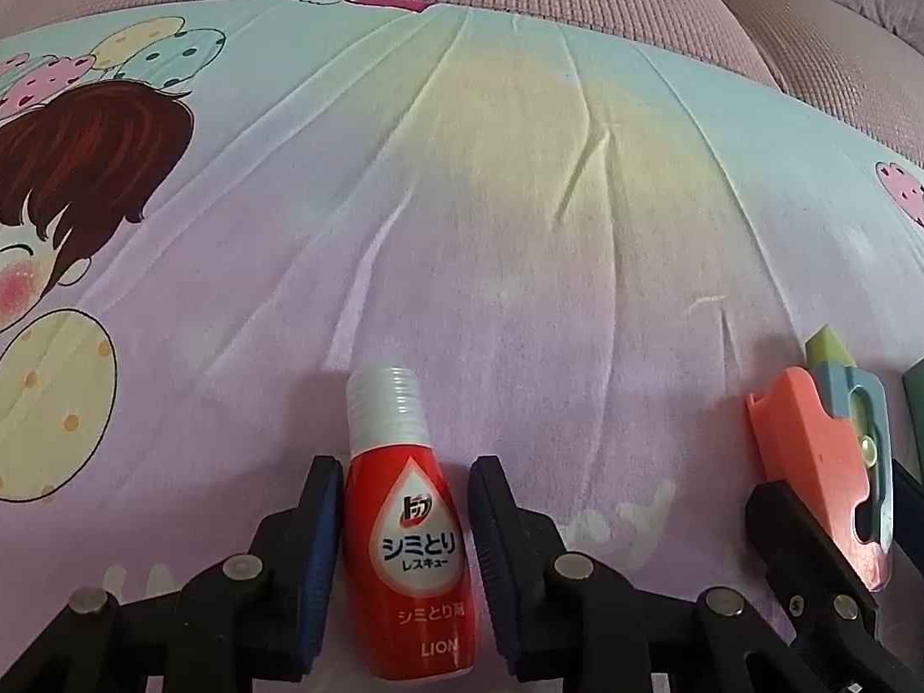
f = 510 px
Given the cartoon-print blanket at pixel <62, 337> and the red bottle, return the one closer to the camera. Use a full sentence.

Looking at the cartoon-print blanket and the red bottle, the camera sits closer to the red bottle.

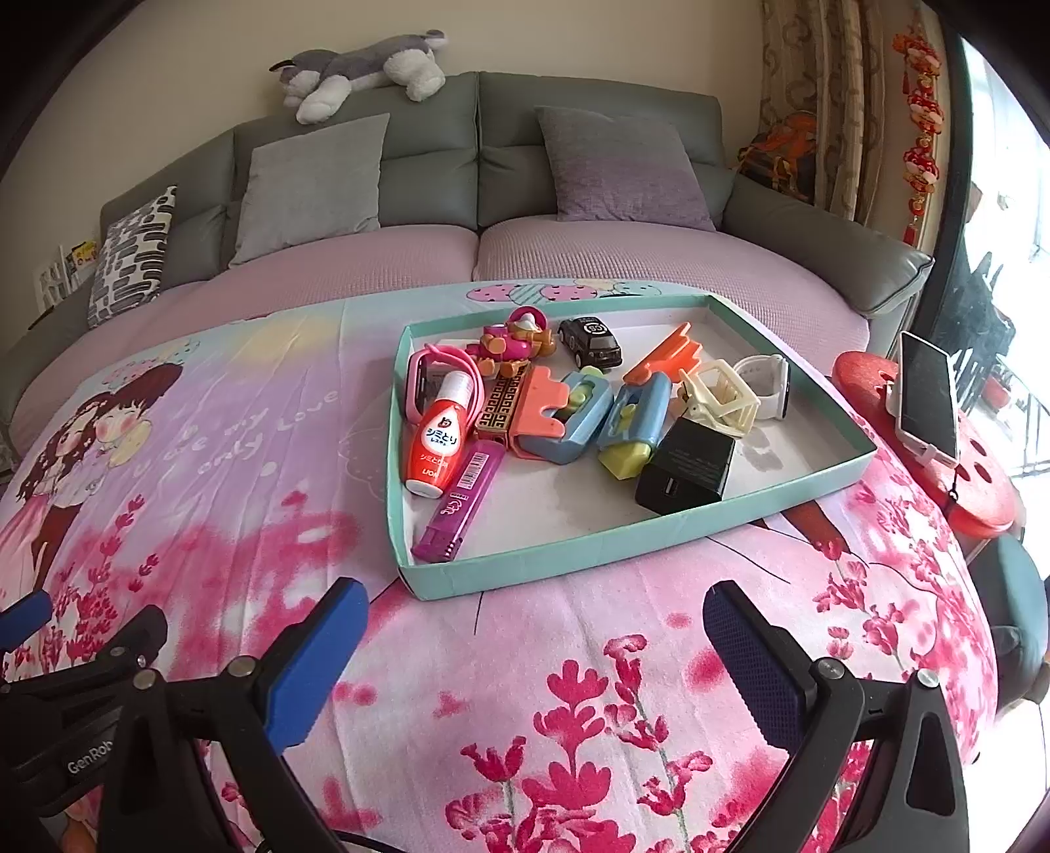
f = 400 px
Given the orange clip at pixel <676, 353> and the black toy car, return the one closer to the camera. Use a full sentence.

Looking at the orange clip at pixel <676, 353> and the black toy car, the camera sits closer to the orange clip.

